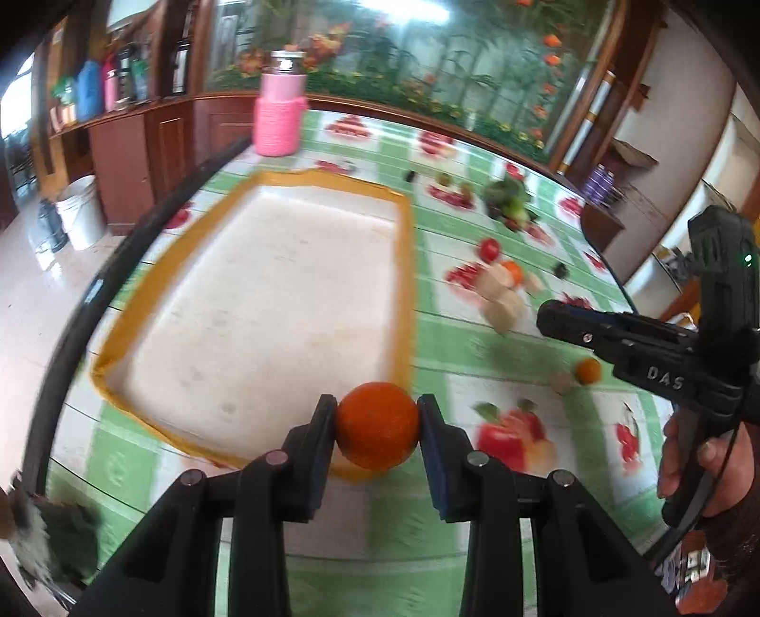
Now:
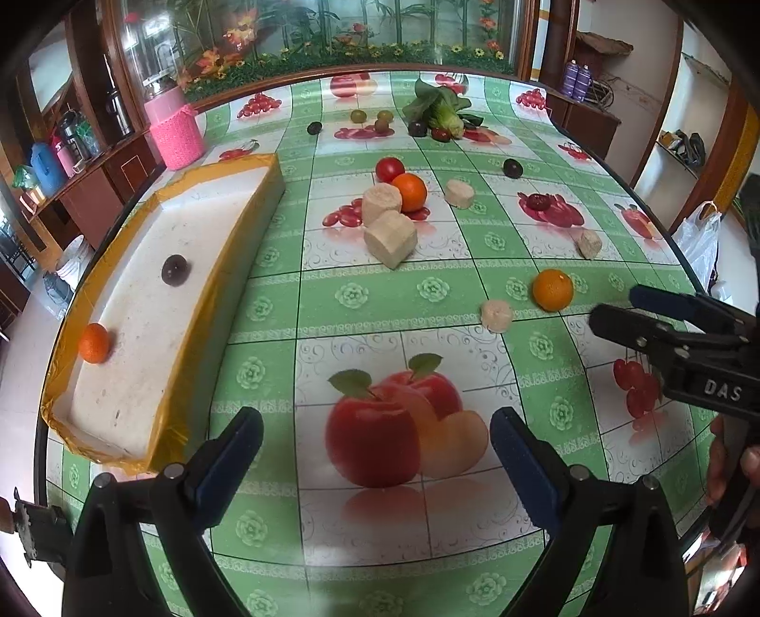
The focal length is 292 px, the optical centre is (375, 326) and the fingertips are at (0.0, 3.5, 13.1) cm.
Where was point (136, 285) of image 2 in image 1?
[238, 263]
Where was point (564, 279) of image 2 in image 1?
[597, 366]
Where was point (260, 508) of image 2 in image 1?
[423, 510]
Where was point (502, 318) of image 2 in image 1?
[562, 384]
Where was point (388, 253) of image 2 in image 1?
[509, 324]
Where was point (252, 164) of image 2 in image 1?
[383, 195]
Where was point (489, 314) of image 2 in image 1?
[555, 380]
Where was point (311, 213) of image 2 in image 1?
[431, 263]
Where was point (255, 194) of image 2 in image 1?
[399, 229]
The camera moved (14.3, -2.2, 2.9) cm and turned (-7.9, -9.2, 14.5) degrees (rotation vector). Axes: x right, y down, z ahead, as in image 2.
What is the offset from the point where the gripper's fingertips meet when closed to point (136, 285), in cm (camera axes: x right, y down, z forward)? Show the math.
Same point in image 1: (238, 263)
Lens distortion: too large to triangulate
Estimated depth: about 21.8 cm
Right of the camera: about -23.9 cm
Down from the camera: about -4.2 cm
Offset = (right, down, depth) - fingertips = (-23.9, -4.2, 21.8) - (0.0, 3.5, 13.1) = (-23.9, -7.7, 8.7) cm
Is that point where the fingertips would close? no
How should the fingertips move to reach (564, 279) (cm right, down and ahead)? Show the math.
Same point in image 1: (597, 366)
Lens distortion: too large to triangulate
Estimated depth: about 17.4 cm
Right of the camera: about 13.4 cm
Down from the camera: about -3.4 cm
Offset = (right, down, depth) - fingertips = (13.4, -3.4, 17.4) - (0.0, 3.5, 13.1) = (13.4, -6.9, 4.3) cm
Is that point where the fingertips would close? no
